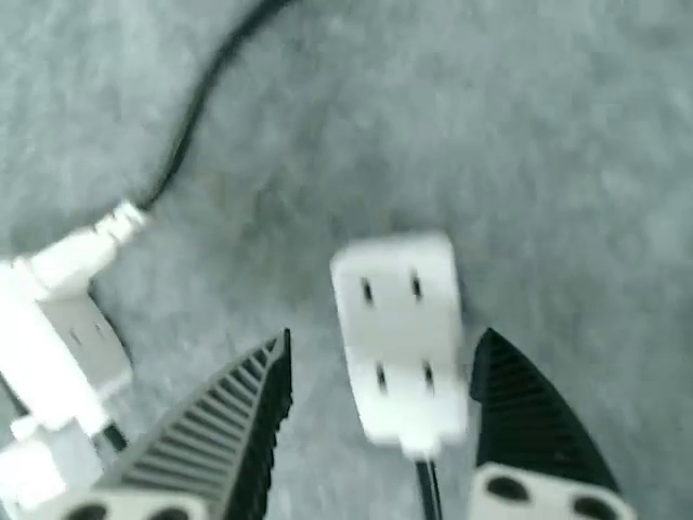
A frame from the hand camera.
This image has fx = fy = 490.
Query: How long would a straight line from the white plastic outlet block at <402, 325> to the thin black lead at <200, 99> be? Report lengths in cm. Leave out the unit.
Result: 8.6
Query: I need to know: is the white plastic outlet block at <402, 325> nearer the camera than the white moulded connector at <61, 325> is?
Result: Yes.
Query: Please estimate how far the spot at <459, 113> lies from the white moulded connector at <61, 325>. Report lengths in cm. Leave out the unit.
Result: 12.9
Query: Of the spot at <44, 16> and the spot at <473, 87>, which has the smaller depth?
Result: spot at <473, 87>
